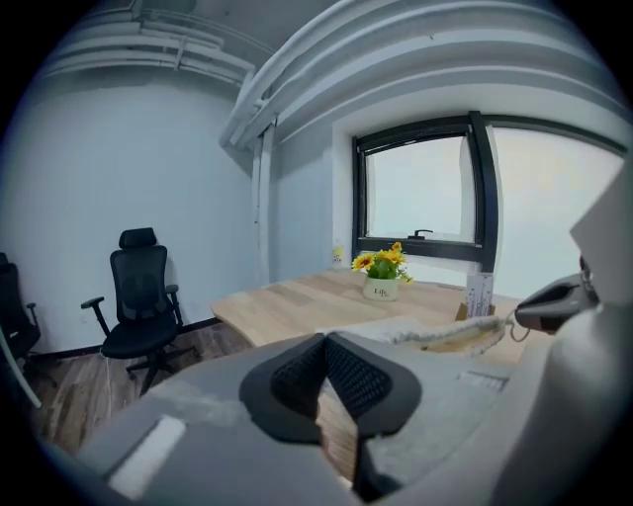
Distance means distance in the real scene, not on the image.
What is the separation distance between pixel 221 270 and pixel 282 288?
117.0cm

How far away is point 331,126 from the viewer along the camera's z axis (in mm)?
854

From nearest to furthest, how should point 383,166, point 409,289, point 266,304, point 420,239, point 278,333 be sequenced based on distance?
point 278,333
point 266,304
point 409,289
point 420,239
point 383,166

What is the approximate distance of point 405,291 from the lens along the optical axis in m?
0.56

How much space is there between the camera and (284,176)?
1309mm

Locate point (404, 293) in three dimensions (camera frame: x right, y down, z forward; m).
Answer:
(0.330, 0.144, 0.539)

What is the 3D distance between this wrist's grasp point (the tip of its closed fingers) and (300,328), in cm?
27.4

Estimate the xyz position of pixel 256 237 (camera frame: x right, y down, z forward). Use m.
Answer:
(-0.593, -0.178, 1.306)

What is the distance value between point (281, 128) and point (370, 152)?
888mm

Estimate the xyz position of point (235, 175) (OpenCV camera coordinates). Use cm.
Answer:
(-92.8, -89.3, 138.0)

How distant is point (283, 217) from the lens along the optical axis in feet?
4.54

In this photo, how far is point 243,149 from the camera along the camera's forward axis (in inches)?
54.63

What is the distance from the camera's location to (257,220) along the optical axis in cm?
127.3

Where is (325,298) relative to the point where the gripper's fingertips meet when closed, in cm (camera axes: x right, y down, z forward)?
(1.0, 9.7, 40.7)

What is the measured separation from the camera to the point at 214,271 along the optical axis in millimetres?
1347

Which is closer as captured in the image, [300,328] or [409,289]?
[300,328]

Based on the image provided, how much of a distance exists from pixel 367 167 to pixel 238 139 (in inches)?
53.66

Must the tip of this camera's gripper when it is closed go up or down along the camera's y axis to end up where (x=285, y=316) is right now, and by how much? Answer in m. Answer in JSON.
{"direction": "down", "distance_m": 0.117}

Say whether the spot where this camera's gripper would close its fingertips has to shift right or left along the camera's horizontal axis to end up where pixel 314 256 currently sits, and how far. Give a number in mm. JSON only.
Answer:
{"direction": "left", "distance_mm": 61}

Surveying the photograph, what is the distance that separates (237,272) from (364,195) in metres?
1.49

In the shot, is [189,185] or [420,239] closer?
[420,239]

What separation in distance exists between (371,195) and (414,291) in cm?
84.2

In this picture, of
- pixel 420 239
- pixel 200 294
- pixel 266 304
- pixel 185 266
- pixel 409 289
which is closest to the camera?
pixel 266 304

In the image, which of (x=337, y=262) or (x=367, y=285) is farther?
(x=337, y=262)

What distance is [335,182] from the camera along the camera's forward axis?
0.94m

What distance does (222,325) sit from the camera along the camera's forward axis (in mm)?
1359

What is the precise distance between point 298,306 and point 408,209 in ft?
3.18
